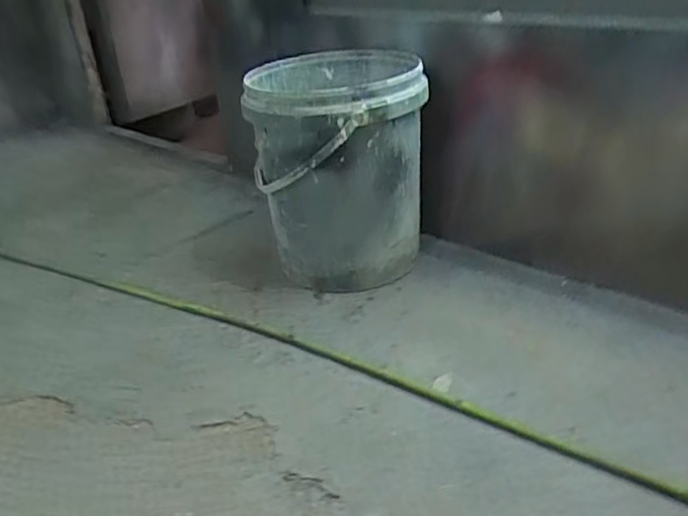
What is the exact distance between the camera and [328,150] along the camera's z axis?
0.924 m

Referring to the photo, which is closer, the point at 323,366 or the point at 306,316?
the point at 323,366

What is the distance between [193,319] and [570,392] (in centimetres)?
61.3

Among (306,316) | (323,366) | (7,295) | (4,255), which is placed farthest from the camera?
(4,255)

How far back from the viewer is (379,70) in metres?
1.188

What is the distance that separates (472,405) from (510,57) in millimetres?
572

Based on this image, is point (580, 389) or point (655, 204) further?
point (655, 204)

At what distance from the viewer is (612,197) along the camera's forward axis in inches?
37.37

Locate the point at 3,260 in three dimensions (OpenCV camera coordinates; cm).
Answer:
(-71.2, 0.6, 130.3)

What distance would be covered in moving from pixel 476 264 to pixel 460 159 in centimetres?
19.7

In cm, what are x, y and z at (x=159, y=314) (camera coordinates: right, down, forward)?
(-32.3, 9.9, 108.9)

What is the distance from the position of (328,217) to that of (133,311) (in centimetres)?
38.9

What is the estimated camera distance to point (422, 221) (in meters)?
1.190

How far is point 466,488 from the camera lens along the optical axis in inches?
28.29

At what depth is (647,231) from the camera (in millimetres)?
955

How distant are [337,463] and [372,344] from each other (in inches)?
8.82

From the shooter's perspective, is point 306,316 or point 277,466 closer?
point 277,466

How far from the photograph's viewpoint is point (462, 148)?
113.0 centimetres

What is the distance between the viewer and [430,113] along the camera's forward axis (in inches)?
41.67

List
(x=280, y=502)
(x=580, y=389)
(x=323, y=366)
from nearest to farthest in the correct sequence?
(x=280, y=502) < (x=580, y=389) < (x=323, y=366)

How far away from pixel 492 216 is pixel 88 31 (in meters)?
1.300

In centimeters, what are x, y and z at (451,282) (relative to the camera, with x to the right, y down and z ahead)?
(19.1, 4.4, 110.5)

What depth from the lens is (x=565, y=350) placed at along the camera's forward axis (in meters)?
0.908
